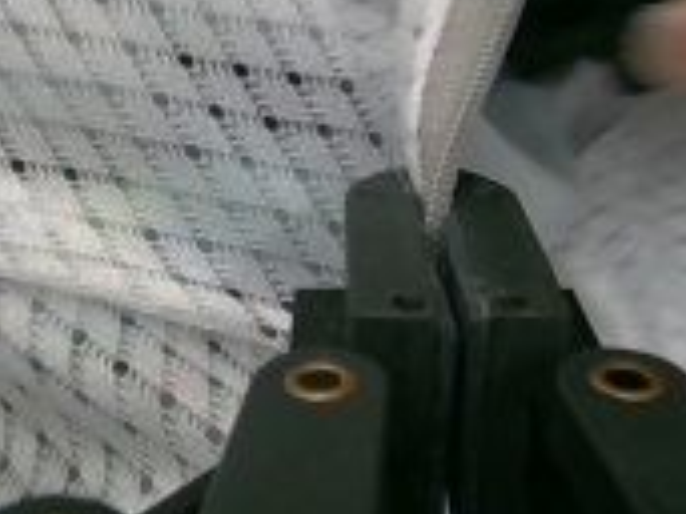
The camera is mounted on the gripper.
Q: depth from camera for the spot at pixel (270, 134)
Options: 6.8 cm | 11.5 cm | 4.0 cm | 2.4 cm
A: 11.5 cm
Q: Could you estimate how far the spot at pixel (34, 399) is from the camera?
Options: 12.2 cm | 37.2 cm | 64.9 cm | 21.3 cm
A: 12.2 cm
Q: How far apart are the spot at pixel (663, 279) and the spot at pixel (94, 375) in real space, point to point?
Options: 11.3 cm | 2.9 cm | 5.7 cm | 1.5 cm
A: 11.3 cm
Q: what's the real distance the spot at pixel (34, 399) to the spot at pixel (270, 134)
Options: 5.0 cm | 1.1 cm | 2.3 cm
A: 5.0 cm
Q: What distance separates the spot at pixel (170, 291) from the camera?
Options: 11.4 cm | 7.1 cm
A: 11.4 cm
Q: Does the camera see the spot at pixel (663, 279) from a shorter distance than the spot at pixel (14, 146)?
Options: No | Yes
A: No
